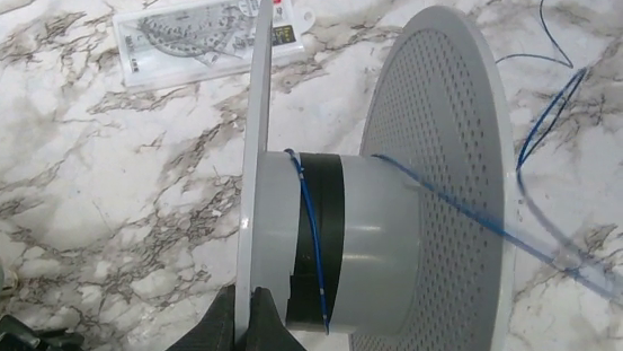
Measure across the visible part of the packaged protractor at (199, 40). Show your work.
Real size ~ 19.1 cm
Opposite edges: (121, 54), (313, 20)
Size in the image = sqrt((313 - 121)**2 + (54 - 20)**2) = 195 px
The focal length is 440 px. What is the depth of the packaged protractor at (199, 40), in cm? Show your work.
Distance = focal length * real size / size in the image = 440 * 19.1 / 195 = 43.1 cm
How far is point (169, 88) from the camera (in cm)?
42.0
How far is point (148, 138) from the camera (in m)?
0.412
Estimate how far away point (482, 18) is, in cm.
46.0
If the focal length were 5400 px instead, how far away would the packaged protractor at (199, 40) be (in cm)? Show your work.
Distance = focal length * real size / size in the image = 5400 * 19.1 / 195 = 528.9 cm
